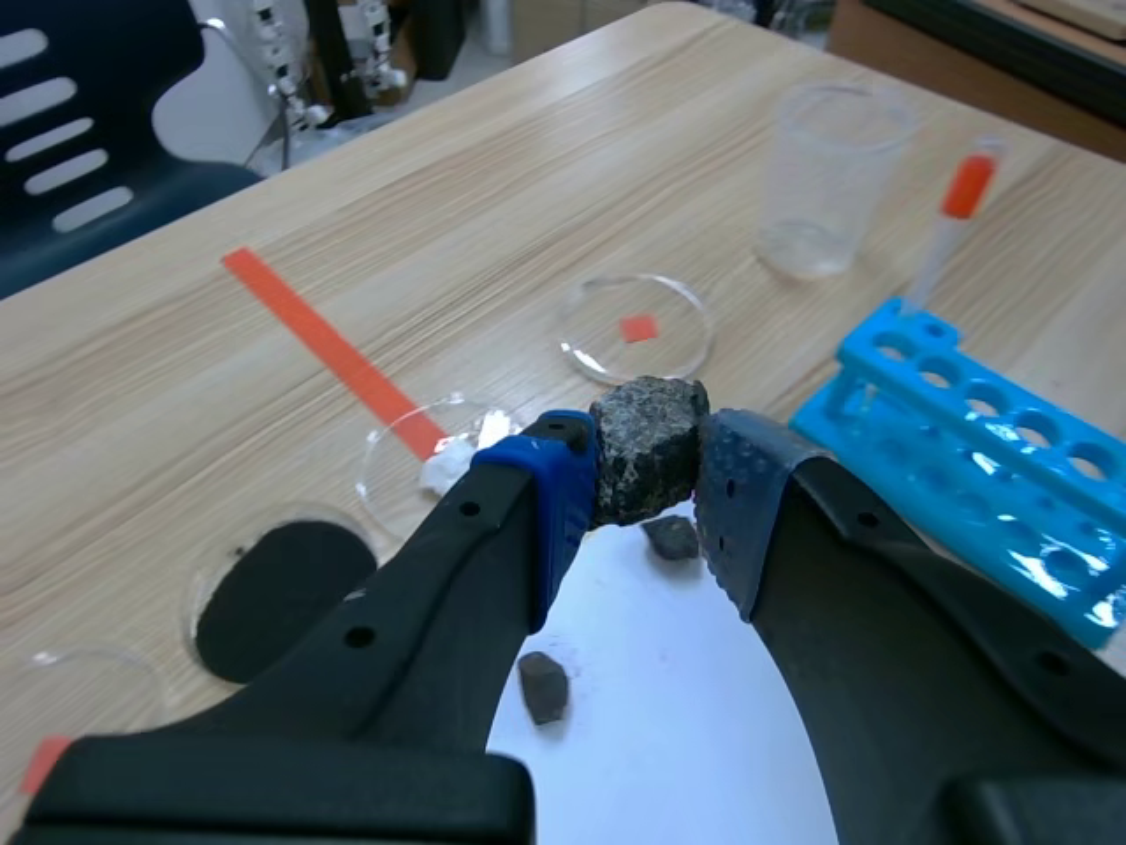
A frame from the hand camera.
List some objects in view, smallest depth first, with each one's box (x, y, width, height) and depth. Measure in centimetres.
- red tape strip: [19, 736, 53, 60], 27.5 cm
- white paper: [489, 526, 348, 319], 28.1 cm
- clear petri dish: [0, 646, 167, 171], 29.0 cm
- blue test tube rack: [790, 299, 336, 349], 32.8 cm
- clear petri dish: [355, 393, 169, 147], 35.3 cm
- clear plastic cup: [757, 83, 160, 195], 37.2 cm
- red tape strip: [222, 248, 223, 213], 37.2 cm
- clear petri dish: [559, 275, 155, 109], 41.9 cm
- red tape strip: [619, 313, 39, 30], 42.0 cm
- dark blue chair: [0, 0, 259, 299], 87.7 cm

